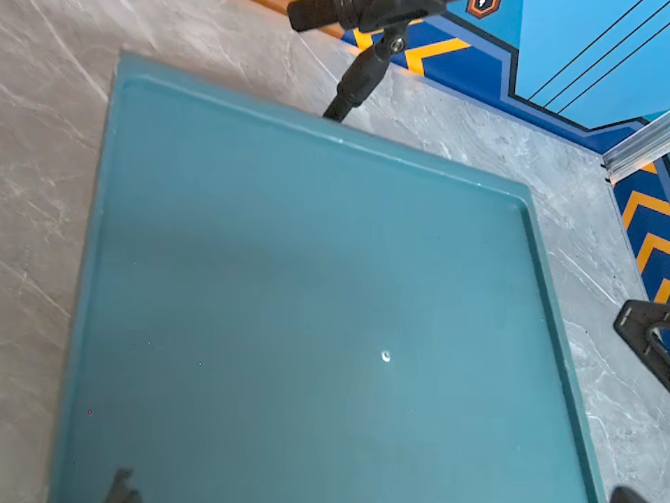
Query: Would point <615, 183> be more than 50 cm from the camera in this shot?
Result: yes
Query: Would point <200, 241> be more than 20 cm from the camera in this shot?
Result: no
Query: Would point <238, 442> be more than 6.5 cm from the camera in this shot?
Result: yes
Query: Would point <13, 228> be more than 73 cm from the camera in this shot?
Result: no
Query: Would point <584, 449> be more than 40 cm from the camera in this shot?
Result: no
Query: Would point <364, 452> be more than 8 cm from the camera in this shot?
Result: yes
